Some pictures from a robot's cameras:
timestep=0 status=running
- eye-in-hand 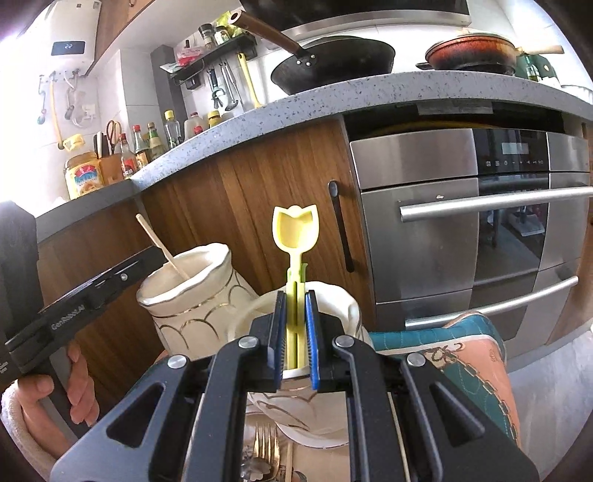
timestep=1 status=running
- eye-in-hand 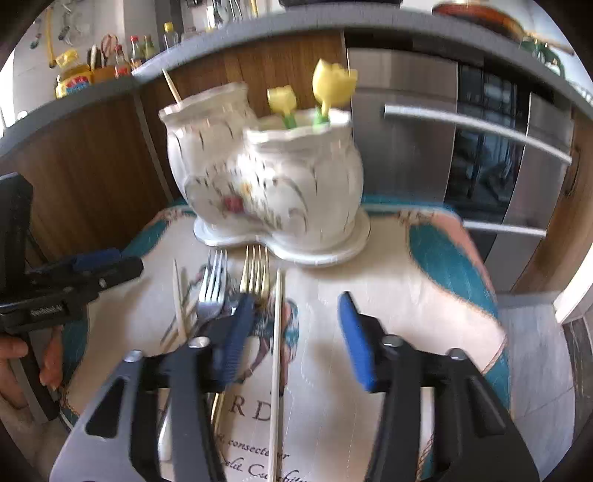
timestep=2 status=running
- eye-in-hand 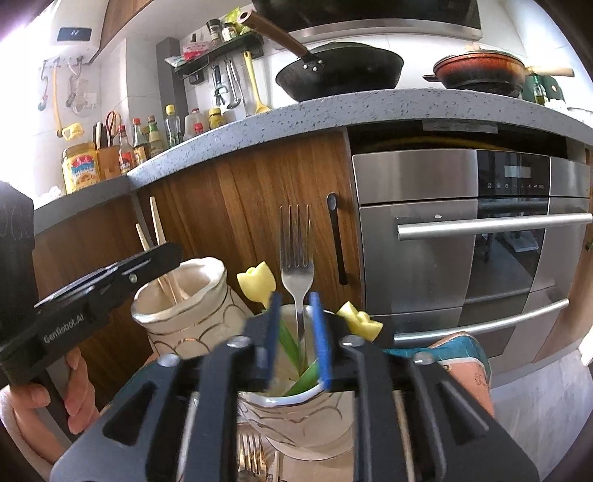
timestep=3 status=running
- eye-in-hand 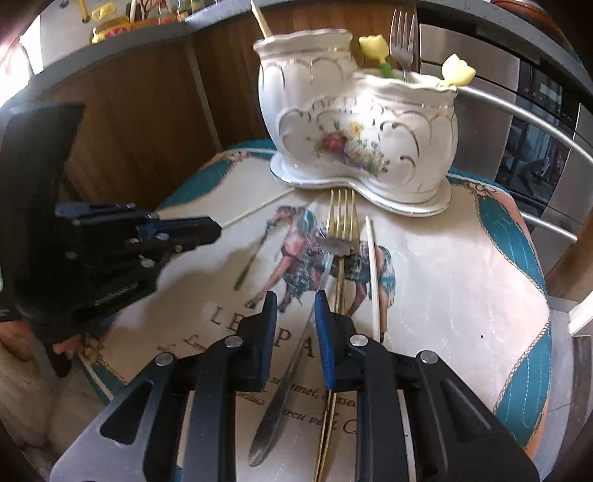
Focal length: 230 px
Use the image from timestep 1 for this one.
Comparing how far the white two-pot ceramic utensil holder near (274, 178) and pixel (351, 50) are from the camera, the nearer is the white two-pot ceramic utensil holder near (274, 178).
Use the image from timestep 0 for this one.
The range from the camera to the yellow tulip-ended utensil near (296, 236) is 6 inches.
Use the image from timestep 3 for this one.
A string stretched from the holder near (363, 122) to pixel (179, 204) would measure 9 inches.
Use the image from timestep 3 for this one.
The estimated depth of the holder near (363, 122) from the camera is 5 inches.
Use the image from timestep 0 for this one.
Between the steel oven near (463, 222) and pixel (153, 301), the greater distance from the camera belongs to the steel oven near (463, 222).
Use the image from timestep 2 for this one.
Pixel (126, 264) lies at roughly 4 inches from the camera.
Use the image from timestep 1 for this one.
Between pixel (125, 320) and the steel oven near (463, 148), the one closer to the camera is pixel (125, 320).
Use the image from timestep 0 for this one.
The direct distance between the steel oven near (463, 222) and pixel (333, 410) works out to 13 inches.
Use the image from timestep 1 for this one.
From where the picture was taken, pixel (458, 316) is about 5 inches away.
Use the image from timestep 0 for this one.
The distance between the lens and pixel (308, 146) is 12 inches.
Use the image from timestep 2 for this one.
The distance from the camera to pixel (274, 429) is 4 inches.
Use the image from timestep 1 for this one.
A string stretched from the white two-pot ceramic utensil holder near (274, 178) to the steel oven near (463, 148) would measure 61 inches.
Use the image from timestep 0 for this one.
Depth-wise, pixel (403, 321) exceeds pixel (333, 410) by 12 inches.
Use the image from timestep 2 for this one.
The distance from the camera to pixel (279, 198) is 14 inches.
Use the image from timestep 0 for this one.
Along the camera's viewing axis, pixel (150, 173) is 15 inches out.
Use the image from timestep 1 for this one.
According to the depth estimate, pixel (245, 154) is 6 inches from the camera.
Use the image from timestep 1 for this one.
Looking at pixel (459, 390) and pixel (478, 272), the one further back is pixel (478, 272).
